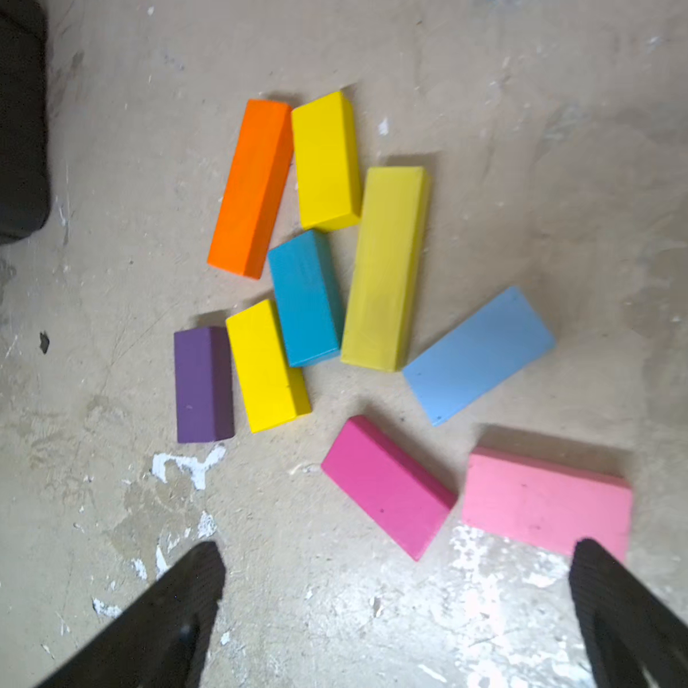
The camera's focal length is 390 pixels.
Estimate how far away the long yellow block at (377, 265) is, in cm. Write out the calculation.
True size ≈ 3.0 cm
Edge pixels: (355, 262), (416, 271)
Size in the image = √((416 − 355)² + (271 − 262)²) = 62 px
Depth = focal length × true size / size in the image = 390 × 3.0 / 62 = 18.9 cm
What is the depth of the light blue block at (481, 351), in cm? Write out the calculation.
True size ≈ 6.0 cm
Edge pixels: (417, 398), (536, 313)
Size in the image = √((536 − 417)² + (398 − 313)²) = 146 px
Depth = focal length × true size / size in the image = 390 × 6.0 / 146 = 16.0 cm
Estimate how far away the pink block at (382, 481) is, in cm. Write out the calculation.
True size ≈ 5.9 cm
Edge pixels: (335, 440), (438, 530)
Size in the image = √((438 − 335)² + (530 − 440)²) = 137 px
Depth = focal length × true size / size in the image = 390 × 5.9 / 137 = 16.8 cm
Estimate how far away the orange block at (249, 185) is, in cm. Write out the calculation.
True size ≈ 3.2 cm
Edge pixels: (227, 180), (282, 194)
Size in the image = √((282 − 227)² + (194 − 180)²) = 57 px
Depth = focal length × true size / size in the image = 390 × 3.2 / 57 = 21.9 cm
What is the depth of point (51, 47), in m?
0.311
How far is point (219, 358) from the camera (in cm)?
22.0
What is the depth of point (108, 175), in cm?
27.8
